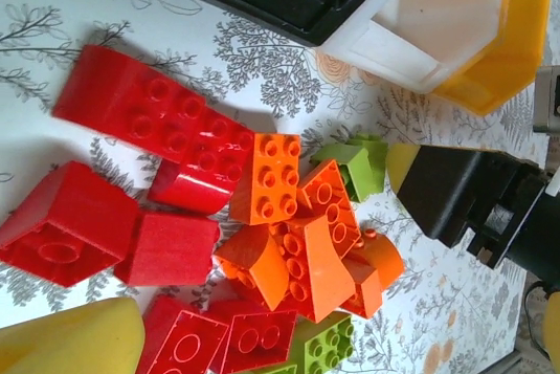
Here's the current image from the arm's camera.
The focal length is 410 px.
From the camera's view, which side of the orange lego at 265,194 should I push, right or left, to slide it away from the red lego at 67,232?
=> Left
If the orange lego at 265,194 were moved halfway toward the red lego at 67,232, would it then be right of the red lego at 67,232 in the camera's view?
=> Yes
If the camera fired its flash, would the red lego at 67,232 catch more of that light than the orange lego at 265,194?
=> Yes
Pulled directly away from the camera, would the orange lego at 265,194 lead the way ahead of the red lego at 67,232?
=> Yes
